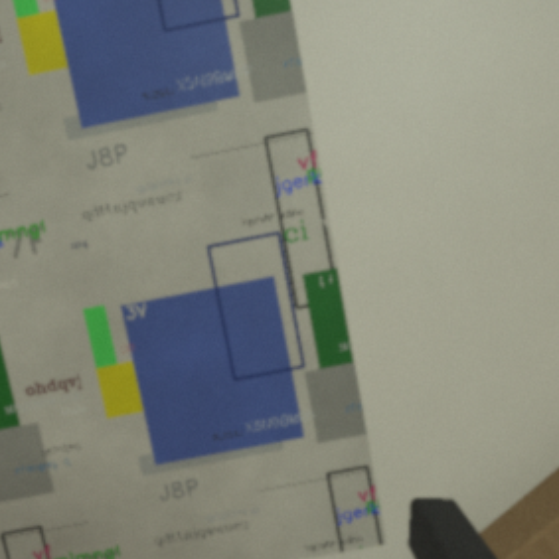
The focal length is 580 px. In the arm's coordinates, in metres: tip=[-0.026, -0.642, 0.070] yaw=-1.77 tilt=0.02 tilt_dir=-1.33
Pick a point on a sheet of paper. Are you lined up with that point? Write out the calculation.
Sheet of paper: at (105, 257)
Spot straight below the gripper: (211, 350)
Gap right in the picture ≈ -0.048 m
Gap up in the picture ≈ 0.042 m
Picture right, in the arm's axes = (cos(yaw), sin(yaw)) = (cos(-1.77), sin(-1.77)) = (-0.198, -0.980)
Picture up, in the arm's axes = (-sin(yaw), cos(yaw)) = (0.980, -0.198)
Move = gap right · picture right + gap up · picture up = -0.048 · (-0.198, -0.980) + 0.042 · (0.980, -0.198) = (0.051, 0.039) m
New position = tip + move = (-0.026, -0.642) + (0.051, 0.039) = (0.025, -0.603) m
Distance to move = √(0.051² + 0.039²) = 0.064 m
Lined up (within 0.02 m)? 0.064 ≥ 0.02, so no
